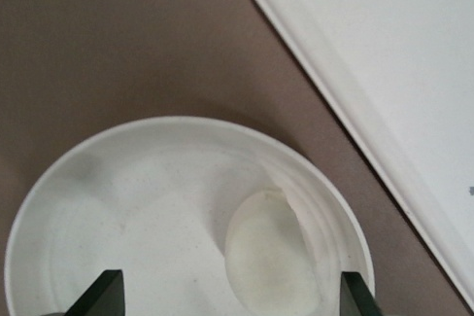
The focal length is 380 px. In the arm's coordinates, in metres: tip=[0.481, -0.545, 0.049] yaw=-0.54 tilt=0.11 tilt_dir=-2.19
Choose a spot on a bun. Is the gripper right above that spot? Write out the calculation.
Bun: pixel (272, 255)
Going straight down, the gripper lands at: (234, 271)
Offset right in the image ≈ 0.019 m
Offset up in the image ≈ 0.009 m
Image right, in the arm's axes = (cos(yaw), sin(yaw)) = (cos(-0.54), sin(-0.54)) = (0.858, -0.514)
Image up, in the arm's axes = (-sin(yaw), cos(yaw)) = (0.514, 0.858)
Move = offset right * image right + offset up * image up = 0.019 * (0.858, -0.514) + 0.009 * (0.514, 0.858) = (0.021, -0.002) m
Target = tip + move = (0.481, -0.545) + (0.021, -0.002) = (0.502, -0.547) m
Distance to move = sqrt(0.021^2 + (-0.002)^2) = 0.021 m
Lined up (within 0.02 m)? 0.021 >= 0.02, so no
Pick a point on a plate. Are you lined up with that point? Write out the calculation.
Plate: pixel (58, 196)
Going straight down, the gripper lands at: (234, 271)
Offset right in the image ≈ -0.094 m
Offset up in the image ≈ 0.032 m
Image right, in the arm's axes = (cos(yaw), sin(yaw)) = (cos(-0.54), sin(-0.54)) = (0.858, -0.514)
Image up, in the arm's axes = (-sin(yaw), cos(yaw)) = (0.514, 0.858)
Move = offset right * image right + offset up * image up = -0.094 * (0.858, -0.514) + 0.032 * (0.514, 0.858) = (-0.064, 0.076) m
Target = tip + move = (0.481, -0.545) + (-0.064, 0.076) = (0.417, -0.469) m
Distance to move = sqrt((-0.064)^2 + 0.076^2) = 0.099 m
Lined up (within 0.02 m)? 0.099 >= 0.02, so no
